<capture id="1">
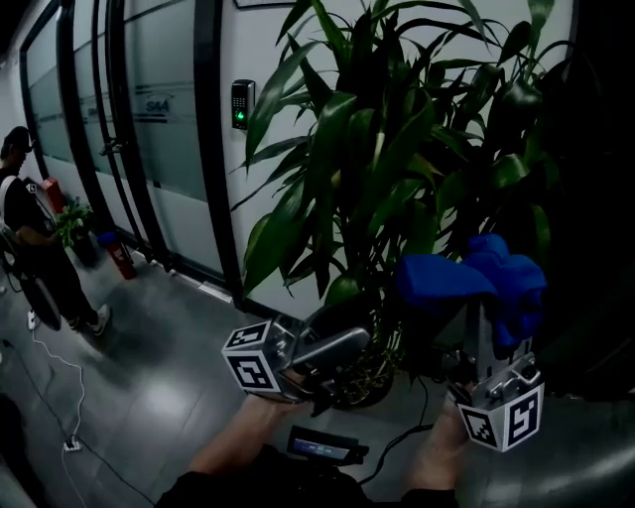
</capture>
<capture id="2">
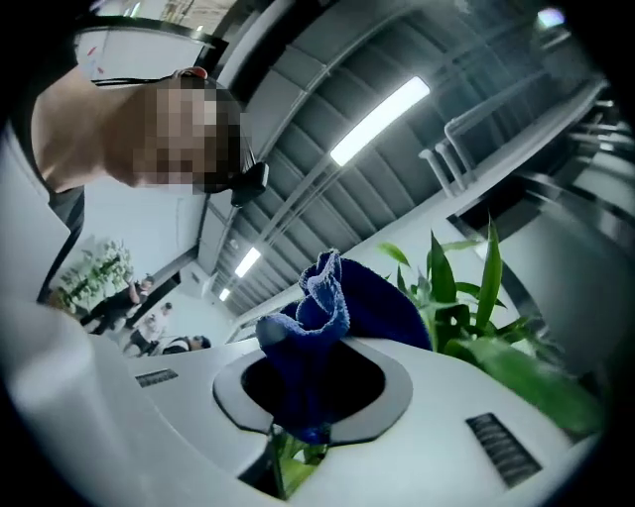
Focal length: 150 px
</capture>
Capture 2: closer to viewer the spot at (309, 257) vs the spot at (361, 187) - The spot at (361, 187).
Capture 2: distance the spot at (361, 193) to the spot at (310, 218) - 1.0m.
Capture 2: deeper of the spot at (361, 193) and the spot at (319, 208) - The spot at (319, 208).
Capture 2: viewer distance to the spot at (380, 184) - 1.9m.
